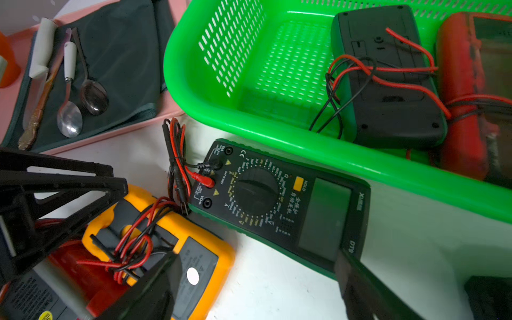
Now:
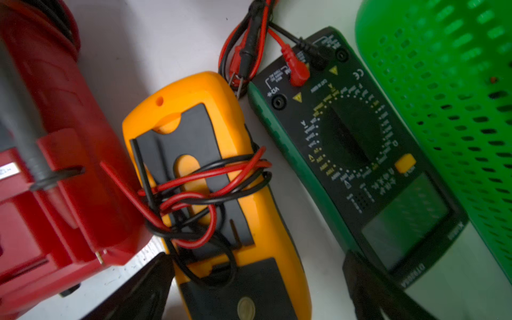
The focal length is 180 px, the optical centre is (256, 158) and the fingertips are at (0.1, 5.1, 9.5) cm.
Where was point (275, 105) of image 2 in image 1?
[206, 206]
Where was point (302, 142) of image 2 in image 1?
[231, 216]
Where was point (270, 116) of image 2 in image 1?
[206, 214]
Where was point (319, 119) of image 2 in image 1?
[233, 196]
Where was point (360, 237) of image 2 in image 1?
[299, 251]
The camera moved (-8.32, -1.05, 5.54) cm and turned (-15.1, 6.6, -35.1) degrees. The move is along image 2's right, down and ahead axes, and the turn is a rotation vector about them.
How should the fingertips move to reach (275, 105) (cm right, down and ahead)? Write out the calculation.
In image 1: (206, 206)
Lens distortion: small
Corrected for the turn = (206, 206) rotated by (15.1, -6.6, 35.1) degrees = (180, 117)
Disparity in x = 180 − 275 = -95 px
Pixels from centre = 180 − 256 = -76 px
Depth = (focal length × move right − pixels from centre × move ahead) / disparity = (180 × (-8.32) − (-76) × 5.54) / (-95) = (-1497.6 − (-421.04)) / (-95) = -1076.56 / (-95) = 11.3 cm
Right of the camera ≈ 1.2 cm
Down from the camera ≈ -3.1 cm
Offset = (right, down, depth) − fingertips = (1.2, -3.1, 11.3) − (0.1, 5.1, 9.5) = (1.1, -8.2, 1.8) cm
Between the fingers? no
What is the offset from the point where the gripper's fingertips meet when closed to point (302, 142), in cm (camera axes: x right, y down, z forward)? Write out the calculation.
In image 1: (231, 216)
Lens distortion: small
Corrected for the turn = (231, 216) rotated by (15.1, -6.6, 35.1) degrees = (197, 140)
Disparity in x = 197 − 302 = -105 px
Pixels from centre = 197 − 256 = -59 px
Depth = (focal length × move right − pixels from centre × move ahead) / disparity = (180 × (-8.32) − (-59) × 5.54) / (-105) = (-1497.6 − (-326.86)) / (-105) = -1170.74 / (-105) = 11.1 cm
Right of the camera = (x − centre x) × depth / focal length = (302 − 256) × 11.1 / 180 = 2.8 cm
Down from the camera = (y − centre y) × depth / focal length = (142 − 158) × 11.1 / 180 = -1.0 cm
Offset = (right, down, depth) − fingertips = (2.8, -1.0, 11.1) − (0.1, 5.1, 9.5) = (2.7, -6.1, 1.6) cm
Between the fingers? no
